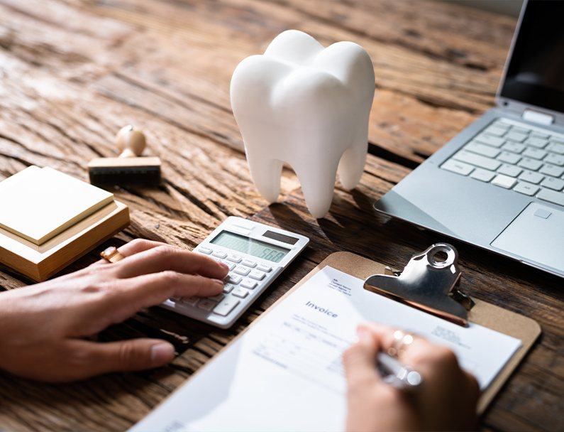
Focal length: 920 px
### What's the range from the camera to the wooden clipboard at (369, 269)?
About 87.6 centimetres.

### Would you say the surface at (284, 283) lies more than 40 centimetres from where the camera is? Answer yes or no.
yes

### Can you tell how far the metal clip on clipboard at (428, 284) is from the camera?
Around 83.0 centimetres.

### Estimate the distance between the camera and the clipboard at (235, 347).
78.3 centimetres.

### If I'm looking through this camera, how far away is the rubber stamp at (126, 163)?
Looks like 103.0 centimetres.

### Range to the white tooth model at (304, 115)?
It's roughly 86.8 centimetres from the lens.

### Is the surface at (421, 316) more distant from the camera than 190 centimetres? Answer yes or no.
no

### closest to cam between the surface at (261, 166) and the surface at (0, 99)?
The surface at (261, 166) is the nearer one.

